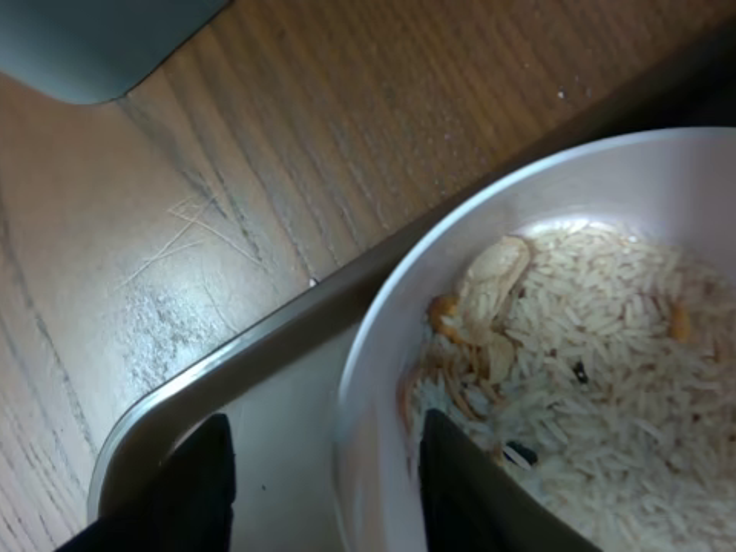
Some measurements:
What's the distance to point (308, 210) from the camera position?
=> In this image, the depth of point (308, 210) is roughly 0.140 meters.
Where along the depth axis is point (172, 305), counting from the camera?
=> As far as I can tell, point (172, 305) is 0.145 meters from the camera.
Depth ordering question: point (80, 410) in front of point (620, 261) relative to the camera?
=> No.
Find the depth of point (730, 279).
=> The distance between the lens and point (730, 279) is 0.122 meters.
What's the depth to point (390, 223)?
=> Measured from the camera, point (390, 223) is 0.139 meters away.
